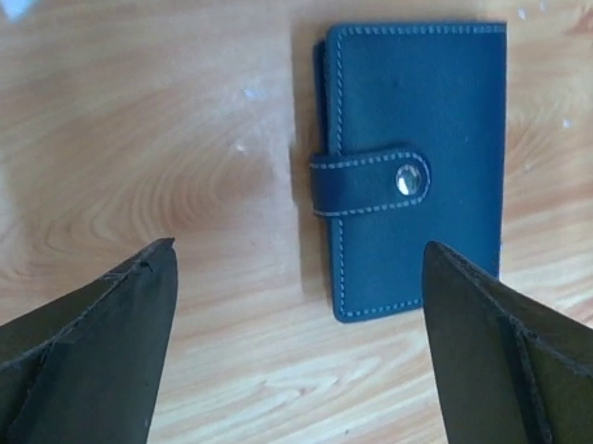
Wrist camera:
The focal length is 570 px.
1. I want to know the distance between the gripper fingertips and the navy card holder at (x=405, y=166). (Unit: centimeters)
Approximately 6.3 centimetres.
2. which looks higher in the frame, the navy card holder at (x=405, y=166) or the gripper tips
The navy card holder at (x=405, y=166).
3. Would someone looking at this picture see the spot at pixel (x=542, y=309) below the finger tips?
Yes.
